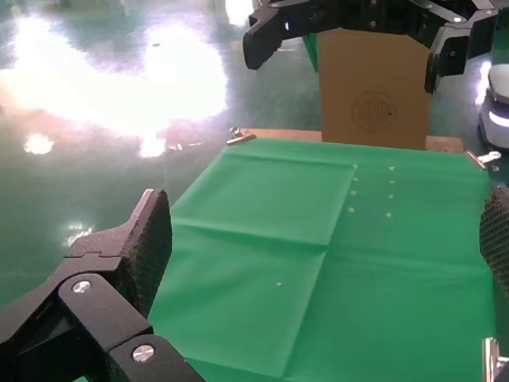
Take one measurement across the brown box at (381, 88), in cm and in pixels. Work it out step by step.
Actual size ≈ 35.2 cm
Endpoints: (320, 84), (427, 92)
Size in the image = √((427 - 320)² + (92 - 84)²) = 107 px
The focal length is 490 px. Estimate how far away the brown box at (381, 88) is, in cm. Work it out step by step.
Depth = focal length × actual size / size in the image = 490 × 35.2 / 107 = 161.2 cm
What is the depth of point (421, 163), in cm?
106.8
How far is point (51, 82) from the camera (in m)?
3.18
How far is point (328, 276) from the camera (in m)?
0.78
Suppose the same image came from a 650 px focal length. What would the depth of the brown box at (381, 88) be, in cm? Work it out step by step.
Depth = focal length × actual size / size in the image = 650 × 35.2 / 107 = 213.8 cm
